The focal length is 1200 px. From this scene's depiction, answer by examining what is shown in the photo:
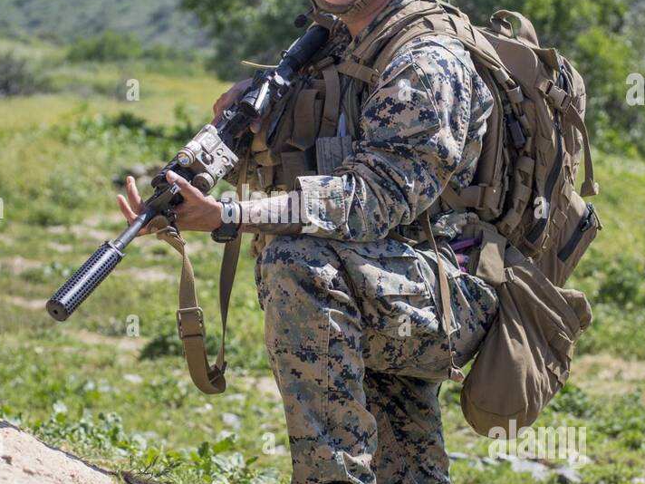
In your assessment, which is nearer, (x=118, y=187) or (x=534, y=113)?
(x=534, y=113)

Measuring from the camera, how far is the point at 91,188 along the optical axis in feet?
52.7

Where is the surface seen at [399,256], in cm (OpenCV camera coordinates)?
(28, 5, 430)

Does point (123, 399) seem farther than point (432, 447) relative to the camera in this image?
Yes

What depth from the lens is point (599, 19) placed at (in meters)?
23.4

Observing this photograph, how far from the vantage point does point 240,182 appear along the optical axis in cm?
486

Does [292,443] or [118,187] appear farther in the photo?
[118,187]

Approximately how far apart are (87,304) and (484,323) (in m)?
7.17

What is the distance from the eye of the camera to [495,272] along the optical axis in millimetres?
4552

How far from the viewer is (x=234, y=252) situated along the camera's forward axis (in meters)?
4.67

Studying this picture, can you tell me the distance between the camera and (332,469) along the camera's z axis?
422cm

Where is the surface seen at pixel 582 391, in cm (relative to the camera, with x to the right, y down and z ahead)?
(188, 108, 882)

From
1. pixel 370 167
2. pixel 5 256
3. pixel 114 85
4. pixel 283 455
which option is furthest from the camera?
pixel 114 85

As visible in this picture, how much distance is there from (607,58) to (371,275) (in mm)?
17751

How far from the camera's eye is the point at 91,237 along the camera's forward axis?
1397 cm

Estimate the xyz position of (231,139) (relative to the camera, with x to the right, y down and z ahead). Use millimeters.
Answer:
(-344, -389, 4535)

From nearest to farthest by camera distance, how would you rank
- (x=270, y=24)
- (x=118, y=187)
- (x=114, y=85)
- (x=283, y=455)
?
(x=283, y=455), (x=118, y=187), (x=270, y=24), (x=114, y=85)

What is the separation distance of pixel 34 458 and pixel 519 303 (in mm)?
1893

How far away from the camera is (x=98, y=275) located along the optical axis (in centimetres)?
400

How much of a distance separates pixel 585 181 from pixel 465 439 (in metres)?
3.61

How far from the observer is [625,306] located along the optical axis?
1136 centimetres

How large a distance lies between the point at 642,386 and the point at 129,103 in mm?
20097

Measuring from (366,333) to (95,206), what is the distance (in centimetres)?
1151
